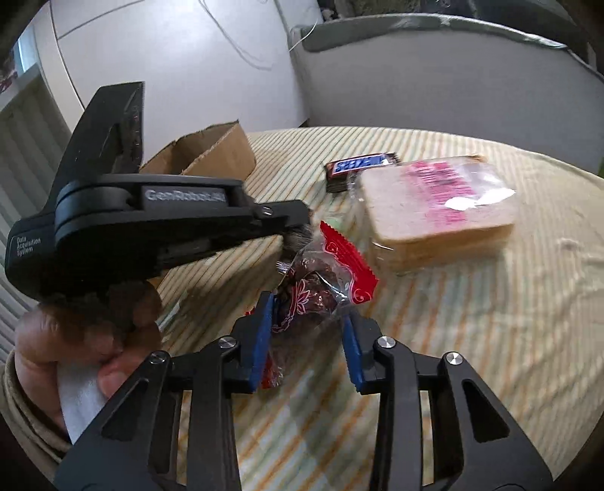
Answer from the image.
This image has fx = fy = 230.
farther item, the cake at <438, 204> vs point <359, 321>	the cake at <438, 204>
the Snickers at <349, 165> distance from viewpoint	18.9 centimeters
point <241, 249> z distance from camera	18.3 centimeters
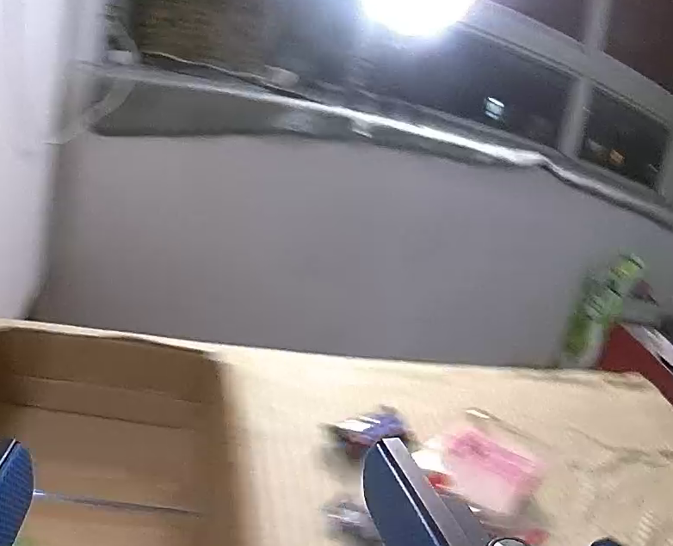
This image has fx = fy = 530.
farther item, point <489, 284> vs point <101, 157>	point <489, 284>
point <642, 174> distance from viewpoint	196.4 centimeters
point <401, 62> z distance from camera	153.6 centimeters
